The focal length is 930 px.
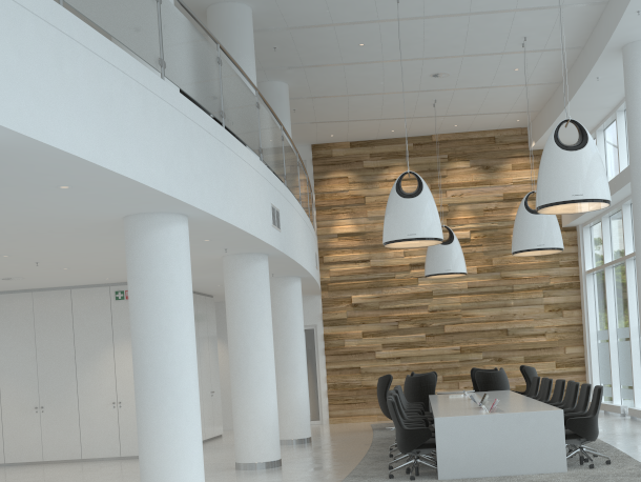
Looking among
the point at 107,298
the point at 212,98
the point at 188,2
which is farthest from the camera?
the point at 107,298

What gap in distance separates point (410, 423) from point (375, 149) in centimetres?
1187

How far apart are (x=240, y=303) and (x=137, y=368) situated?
12.7ft

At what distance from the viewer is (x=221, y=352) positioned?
74.2 ft

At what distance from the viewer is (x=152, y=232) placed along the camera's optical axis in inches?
384

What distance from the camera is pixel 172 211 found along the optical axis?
975 cm

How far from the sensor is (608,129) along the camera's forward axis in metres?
19.7

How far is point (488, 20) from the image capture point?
597 inches

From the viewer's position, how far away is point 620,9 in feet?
45.1

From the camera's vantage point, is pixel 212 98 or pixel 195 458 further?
pixel 212 98

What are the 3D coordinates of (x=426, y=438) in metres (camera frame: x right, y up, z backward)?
(1.24, -2.31, -10.75)

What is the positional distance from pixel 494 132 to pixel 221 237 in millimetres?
11988

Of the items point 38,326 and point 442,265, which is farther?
point 442,265

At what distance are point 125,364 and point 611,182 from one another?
959 centimetres

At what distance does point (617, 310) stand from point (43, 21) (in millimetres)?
15271

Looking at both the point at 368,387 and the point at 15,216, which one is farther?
the point at 368,387

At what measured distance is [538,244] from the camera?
15.3 m

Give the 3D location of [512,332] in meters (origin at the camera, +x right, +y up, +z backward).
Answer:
(4.51, -2.12, -21.64)

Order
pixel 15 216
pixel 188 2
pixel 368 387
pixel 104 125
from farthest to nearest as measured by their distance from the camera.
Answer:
pixel 368 387, pixel 188 2, pixel 15 216, pixel 104 125

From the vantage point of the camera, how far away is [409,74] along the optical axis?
17.7 meters

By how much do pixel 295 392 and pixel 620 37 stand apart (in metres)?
8.17

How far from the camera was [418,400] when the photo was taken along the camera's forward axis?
1756 cm

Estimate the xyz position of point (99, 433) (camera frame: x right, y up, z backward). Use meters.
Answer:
(-3.89, -3.37, -16.43)
